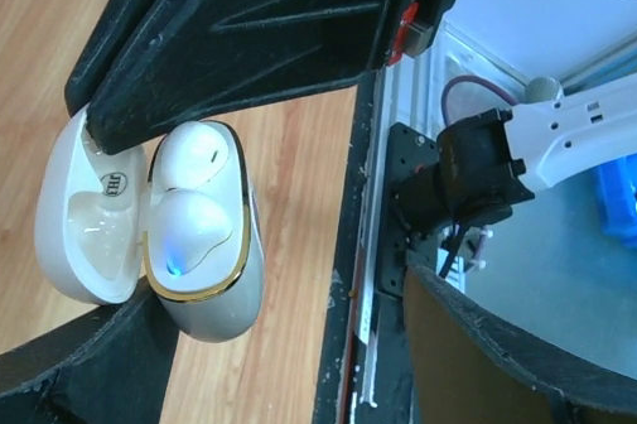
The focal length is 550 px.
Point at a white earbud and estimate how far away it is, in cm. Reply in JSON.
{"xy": [192, 152], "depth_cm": 12.3}
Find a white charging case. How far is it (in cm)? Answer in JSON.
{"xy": [100, 193], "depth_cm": 11.5}
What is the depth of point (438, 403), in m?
0.115
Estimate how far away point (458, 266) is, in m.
0.589
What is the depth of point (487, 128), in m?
0.465
